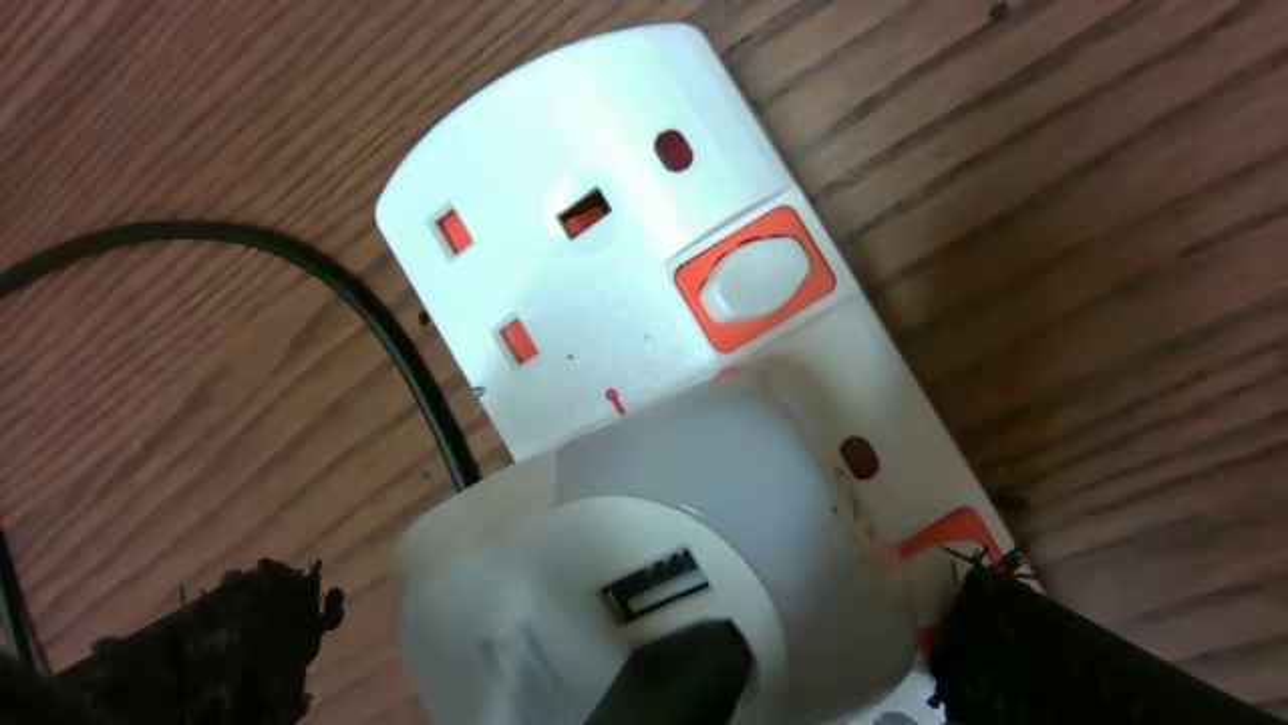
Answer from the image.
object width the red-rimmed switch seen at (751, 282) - 1.6 cm.
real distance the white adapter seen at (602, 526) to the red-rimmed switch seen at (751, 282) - 4.5 cm.
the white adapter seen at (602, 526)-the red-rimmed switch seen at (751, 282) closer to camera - The white adapter.
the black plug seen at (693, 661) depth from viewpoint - 6.9 cm.
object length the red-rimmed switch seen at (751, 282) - 2.2 cm.
